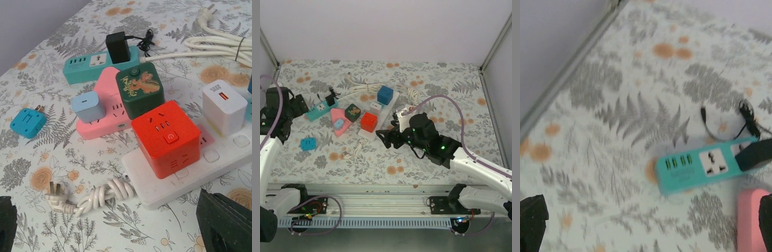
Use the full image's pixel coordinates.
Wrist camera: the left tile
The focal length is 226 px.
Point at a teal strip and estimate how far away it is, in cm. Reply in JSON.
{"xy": [85, 65], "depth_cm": 46.2}
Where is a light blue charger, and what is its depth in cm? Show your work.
Pixel: (88, 107)
Edges: (81, 94), (93, 120)
Span in the image = sqrt((93 - 81)**2 + (120 - 94)**2) = 29 px
Actual span ~ 4.5 cm
Depth = focal length * actual span / span in the image = 226 * 4.5 / 29 = 35.1 cm
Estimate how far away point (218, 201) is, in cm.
8.5
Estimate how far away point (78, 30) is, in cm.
61.4
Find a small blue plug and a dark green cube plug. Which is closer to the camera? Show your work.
Small blue plug: pixel (28, 123), depth ~ 43.8 cm
Dark green cube plug: pixel (139, 89), depth ~ 29.8 cm
Depths: 29.8 < 43.8
Answer: dark green cube plug
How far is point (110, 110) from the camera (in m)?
0.366
